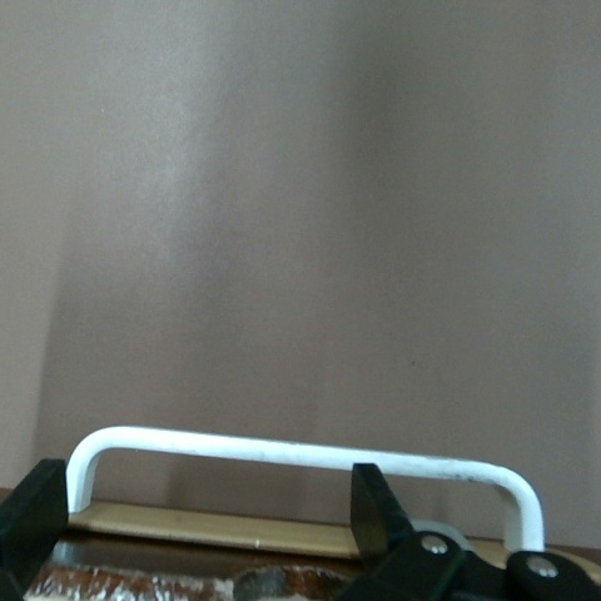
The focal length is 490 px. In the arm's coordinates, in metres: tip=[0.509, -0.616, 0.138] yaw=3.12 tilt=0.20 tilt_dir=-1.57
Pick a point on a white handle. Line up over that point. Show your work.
White handle: at (520, 501)
Spot straight below the gripper: (225, 429)
Offset right in the image ≈ 0.120 m
Offset up in the image ≈ -0.015 m
Image right, in the arm's axes = (cos(yaw), sin(yaw)) = (cos(3.12), sin(3.12)) = (-1.000, 0.022)
Image up, in the arm's axes = (-sin(yaw), cos(yaw)) = (-0.022, -1.000)
Move = offset right × image right + offset up × image up = 0.120 × (-1.000, 0.022) + (-0.015) × (-0.022, -1.000) = (-0.120, 0.018) m
Goal = tip + move = (0.509, -0.616) + (-0.120, 0.018) = (0.389, -0.598) m
Length of the move = √((-0.120)² + 0.018²) = 0.121 m
Lined up to begin with (within 0.02 m)? 0.121 ≥ 0.02, so no
